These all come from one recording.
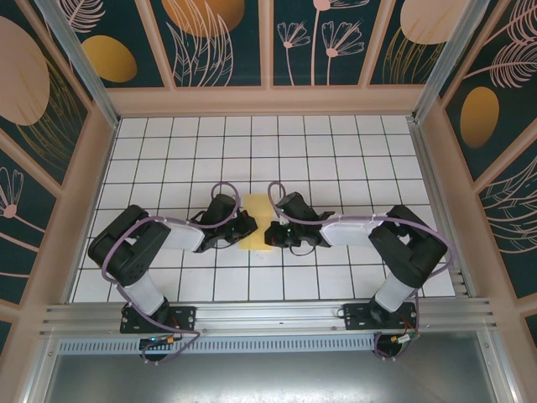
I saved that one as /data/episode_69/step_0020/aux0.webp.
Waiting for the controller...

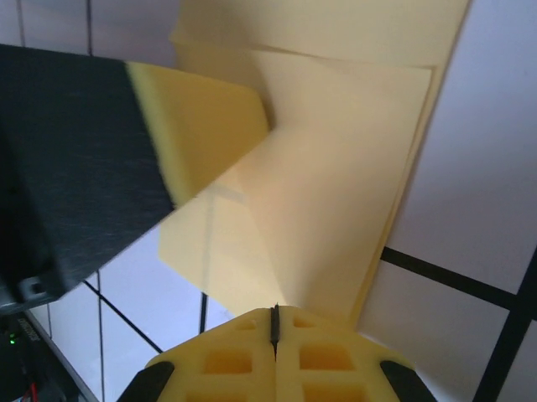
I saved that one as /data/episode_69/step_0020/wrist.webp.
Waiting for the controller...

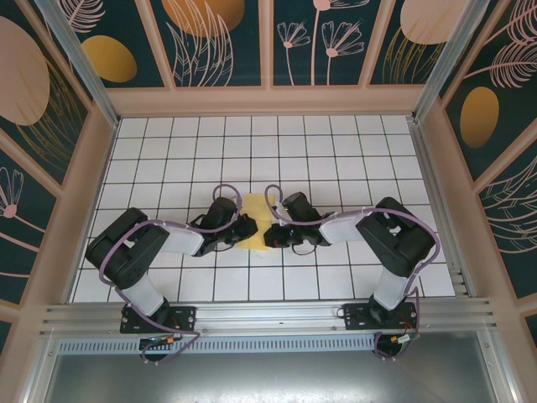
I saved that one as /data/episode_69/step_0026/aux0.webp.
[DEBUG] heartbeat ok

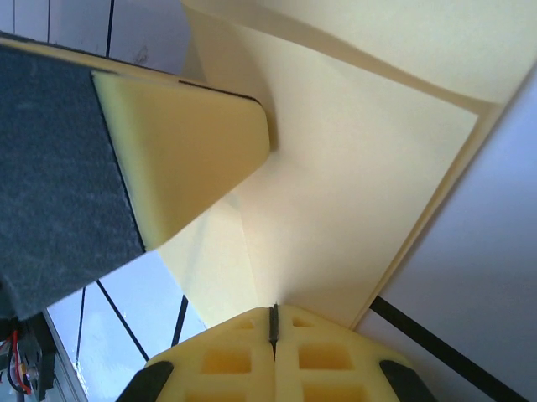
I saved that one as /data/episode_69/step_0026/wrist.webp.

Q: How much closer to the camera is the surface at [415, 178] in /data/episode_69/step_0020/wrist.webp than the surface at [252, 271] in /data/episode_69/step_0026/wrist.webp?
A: 2.3 centimetres
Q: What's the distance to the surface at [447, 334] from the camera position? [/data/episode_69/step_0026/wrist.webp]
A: approximately 6.7 centimetres
